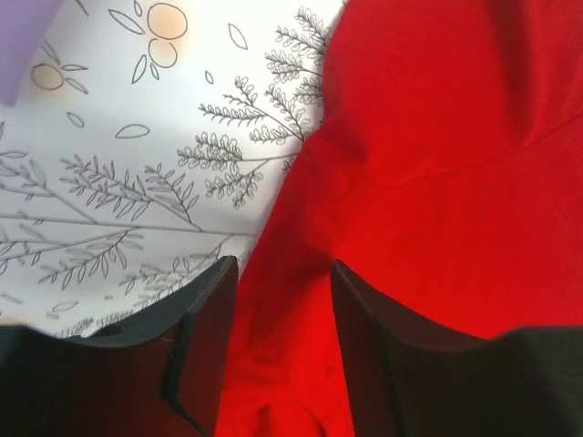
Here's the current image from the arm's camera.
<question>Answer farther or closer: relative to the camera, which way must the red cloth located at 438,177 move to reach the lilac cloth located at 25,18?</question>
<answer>closer</answer>
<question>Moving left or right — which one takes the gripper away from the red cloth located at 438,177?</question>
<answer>left</answer>
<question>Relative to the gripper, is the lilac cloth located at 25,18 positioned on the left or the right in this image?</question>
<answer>left</answer>
